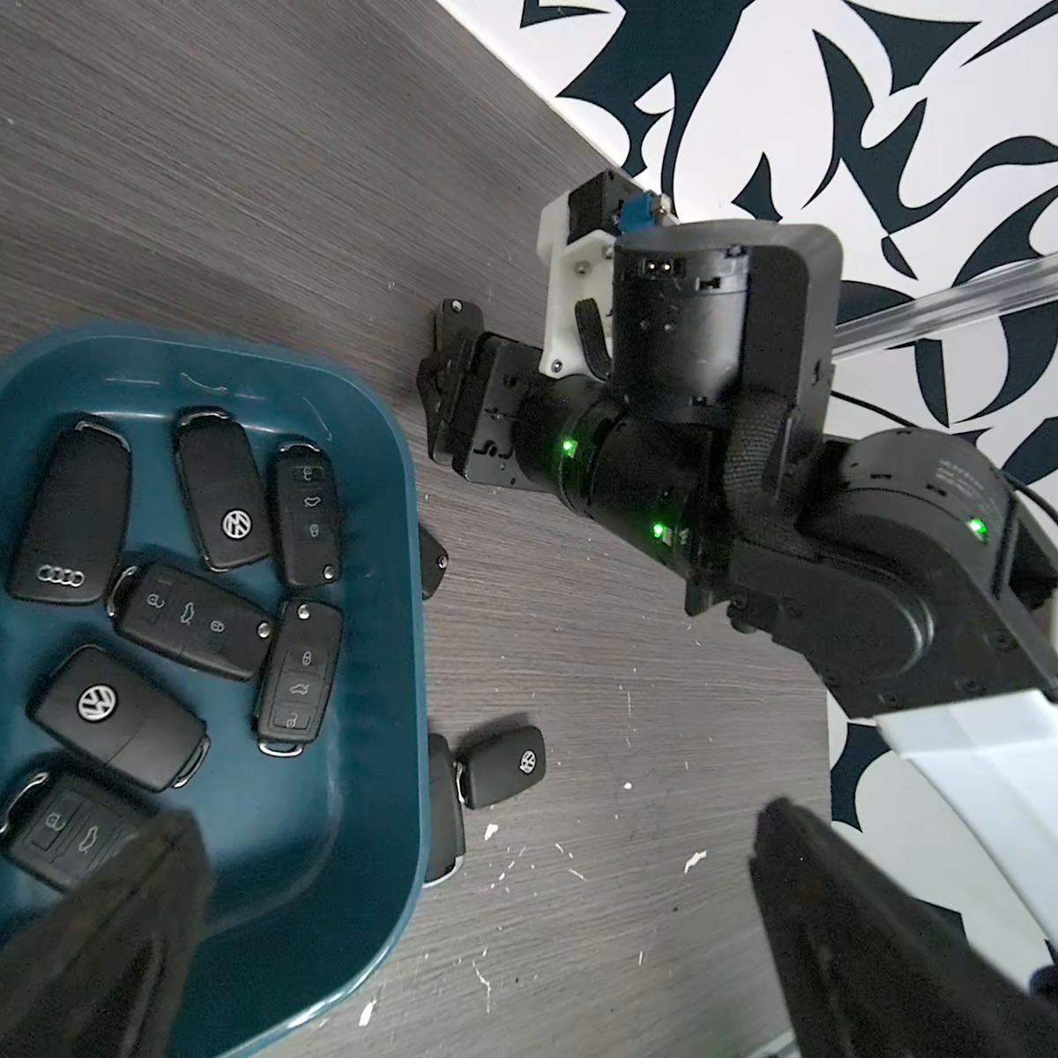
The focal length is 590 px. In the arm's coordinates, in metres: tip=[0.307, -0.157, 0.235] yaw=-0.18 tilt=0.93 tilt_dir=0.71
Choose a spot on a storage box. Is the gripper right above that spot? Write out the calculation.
Storage box: pixel (291, 825)
Spot straight below the gripper: (162, 721)
Gap right in the image: about 0.065 m
Gap up in the image: about -0.052 m
Image right, in the arm's axes = (cos(yaw), sin(yaw)) = (cos(-0.18), sin(-0.18)) = (0.984, -0.179)
Image up, in the arm's axes = (-sin(yaw), cos(yaw)) = (0.179, 0.984)
Move = gap right * image right + gap up * image up = 0.065 * (0.984, -0.179) + (-0.052) * (0.179, 0.984) = (0.055, -0.063) m
New position = tip + move = (0.307, -0.157) + (0.055, -0.063) = (0.362, -0.220) m
Distance to move = sqrt(0.055^2 + (-0.063)^2) = 0.084 m
Lined up (within 0.02 m)? 0.084 >= 0.02, so no
